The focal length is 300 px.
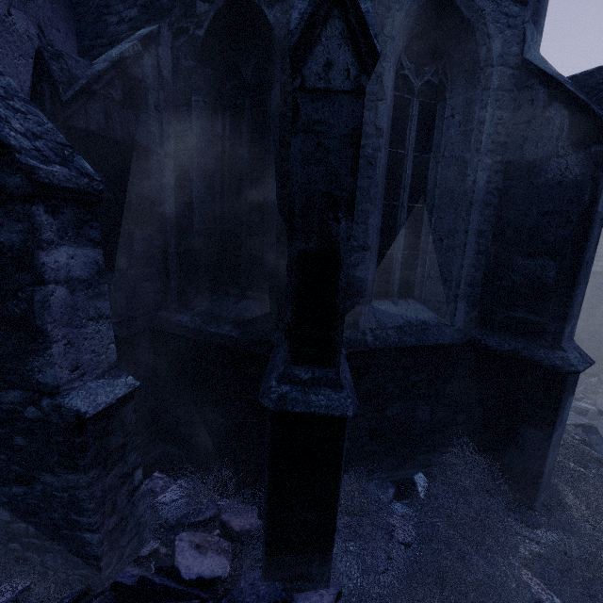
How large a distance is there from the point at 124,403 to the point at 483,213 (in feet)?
15.5

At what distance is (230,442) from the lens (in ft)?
13.4

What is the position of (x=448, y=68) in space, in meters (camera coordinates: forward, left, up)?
(3.83, -1.87, 2.96)

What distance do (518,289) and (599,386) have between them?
7.01 metres

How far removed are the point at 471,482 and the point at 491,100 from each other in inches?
192

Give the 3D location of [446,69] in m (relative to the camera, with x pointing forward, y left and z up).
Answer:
(3.86, -1.85, 2.97)

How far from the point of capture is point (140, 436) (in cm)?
443

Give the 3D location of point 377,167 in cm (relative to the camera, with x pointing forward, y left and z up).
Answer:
(348, -88, 155)

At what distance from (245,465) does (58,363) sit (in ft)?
8.75

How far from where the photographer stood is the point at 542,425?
370 cm

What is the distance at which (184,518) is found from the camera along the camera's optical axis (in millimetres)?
3654

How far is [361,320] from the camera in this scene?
3863 millimetres

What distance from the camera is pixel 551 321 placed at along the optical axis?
363 centimetres

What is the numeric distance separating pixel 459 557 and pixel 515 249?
3.63m

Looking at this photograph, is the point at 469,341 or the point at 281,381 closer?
the point at 281,381

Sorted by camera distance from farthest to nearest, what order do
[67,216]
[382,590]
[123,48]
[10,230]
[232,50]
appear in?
[232,50] > [123,48] > [382,590] > [67,216] > [10,230]

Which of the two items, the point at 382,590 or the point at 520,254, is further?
the point at 520,254

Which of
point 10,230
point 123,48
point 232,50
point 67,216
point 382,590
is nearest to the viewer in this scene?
point 10,230

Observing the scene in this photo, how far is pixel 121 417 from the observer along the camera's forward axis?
2.89 m

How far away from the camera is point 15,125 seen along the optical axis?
2211 mm

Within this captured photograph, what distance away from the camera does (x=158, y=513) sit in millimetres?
3848

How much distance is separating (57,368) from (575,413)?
956 cm

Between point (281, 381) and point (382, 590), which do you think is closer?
point (281, 381)
